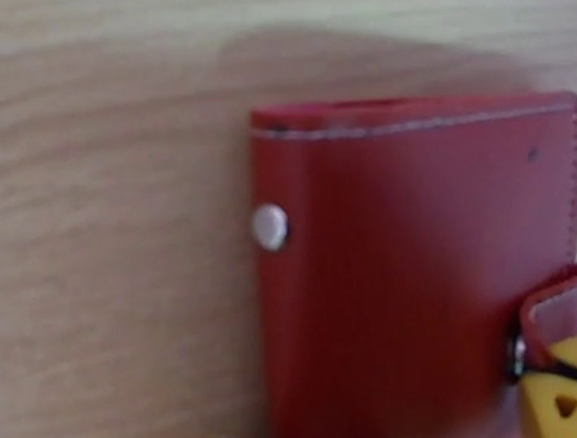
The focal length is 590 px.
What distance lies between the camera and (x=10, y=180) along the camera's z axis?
7.5 centimetres

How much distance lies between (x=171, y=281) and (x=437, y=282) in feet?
0.143

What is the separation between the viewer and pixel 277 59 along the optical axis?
0.291 feet

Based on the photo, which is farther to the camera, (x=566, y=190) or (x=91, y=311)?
(x=566, y=190)

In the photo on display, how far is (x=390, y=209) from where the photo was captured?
0.290 feet

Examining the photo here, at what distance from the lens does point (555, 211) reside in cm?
11.0

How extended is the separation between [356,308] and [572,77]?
0.079m

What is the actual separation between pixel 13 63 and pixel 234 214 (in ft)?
0.134

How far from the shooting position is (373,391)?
95 mm

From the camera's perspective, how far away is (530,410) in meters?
0.099

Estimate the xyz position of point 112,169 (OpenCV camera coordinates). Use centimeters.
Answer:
(-2.5, -0.7, 8.1)

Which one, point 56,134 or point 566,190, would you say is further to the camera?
point 566,190

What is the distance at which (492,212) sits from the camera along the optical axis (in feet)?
0.327

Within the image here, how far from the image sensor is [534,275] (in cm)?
11.0

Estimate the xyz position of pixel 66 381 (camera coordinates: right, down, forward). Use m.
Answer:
(-0.035, 0.026, 0.085)

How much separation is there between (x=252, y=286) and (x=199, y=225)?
1.4cm

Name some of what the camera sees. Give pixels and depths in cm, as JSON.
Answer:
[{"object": "card holder", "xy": [401, 271], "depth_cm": 9.2}]
